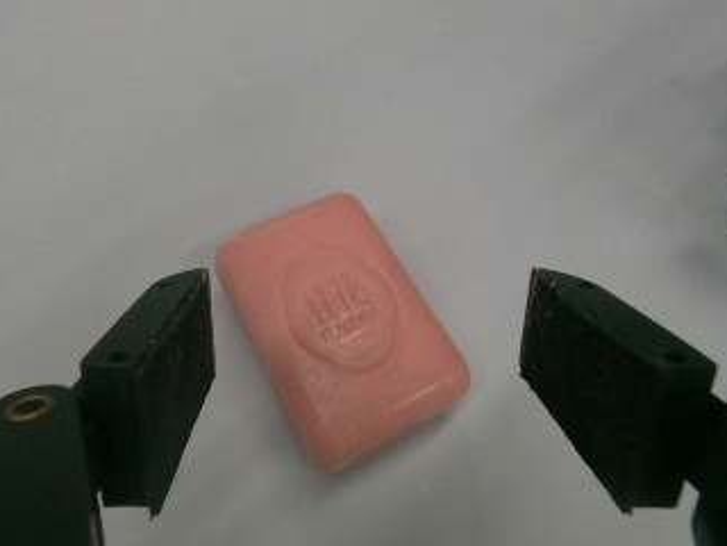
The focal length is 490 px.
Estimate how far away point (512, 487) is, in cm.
15.1
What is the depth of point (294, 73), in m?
0.23
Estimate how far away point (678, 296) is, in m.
0.18
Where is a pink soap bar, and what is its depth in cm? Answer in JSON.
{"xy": [364, 362], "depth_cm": 13.9}
